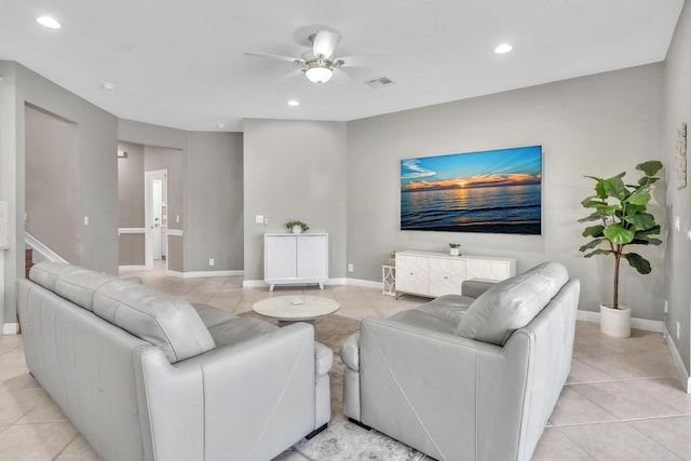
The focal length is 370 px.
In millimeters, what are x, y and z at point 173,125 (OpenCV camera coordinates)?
(-2912, -1771, 6215)

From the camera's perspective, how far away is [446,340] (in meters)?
1.62

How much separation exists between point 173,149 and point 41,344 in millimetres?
5417

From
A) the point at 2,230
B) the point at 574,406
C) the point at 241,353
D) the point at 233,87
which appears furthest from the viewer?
the point at 233,87

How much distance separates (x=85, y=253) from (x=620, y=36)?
6.30m

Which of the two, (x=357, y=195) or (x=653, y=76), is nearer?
(x=653, y=76)

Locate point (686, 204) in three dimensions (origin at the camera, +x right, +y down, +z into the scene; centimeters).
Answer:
(241, -18, 260)

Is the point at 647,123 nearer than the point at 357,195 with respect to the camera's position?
Yes

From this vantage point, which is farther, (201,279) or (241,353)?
(201,279)

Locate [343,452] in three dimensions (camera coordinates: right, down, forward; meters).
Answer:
(-0.01, 1.07, 1.76)

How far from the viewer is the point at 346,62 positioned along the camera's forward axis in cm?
344

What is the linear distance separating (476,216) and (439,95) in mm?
1584

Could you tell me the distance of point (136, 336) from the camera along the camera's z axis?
4.66ft

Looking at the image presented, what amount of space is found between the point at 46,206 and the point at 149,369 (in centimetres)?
506

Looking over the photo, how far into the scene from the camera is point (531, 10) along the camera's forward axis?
8.70ft

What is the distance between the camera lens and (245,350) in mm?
1503

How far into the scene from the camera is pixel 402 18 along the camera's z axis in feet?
9.09

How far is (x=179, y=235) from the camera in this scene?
6852 millimetres

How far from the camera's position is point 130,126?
585 centimetres

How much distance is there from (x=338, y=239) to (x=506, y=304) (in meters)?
4.38

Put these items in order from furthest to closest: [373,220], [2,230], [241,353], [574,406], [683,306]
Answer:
[373,220], [2,230], [683,306], [574,406], [241,353]

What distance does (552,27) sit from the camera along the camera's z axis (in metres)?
2.89

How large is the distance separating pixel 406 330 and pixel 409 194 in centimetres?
367
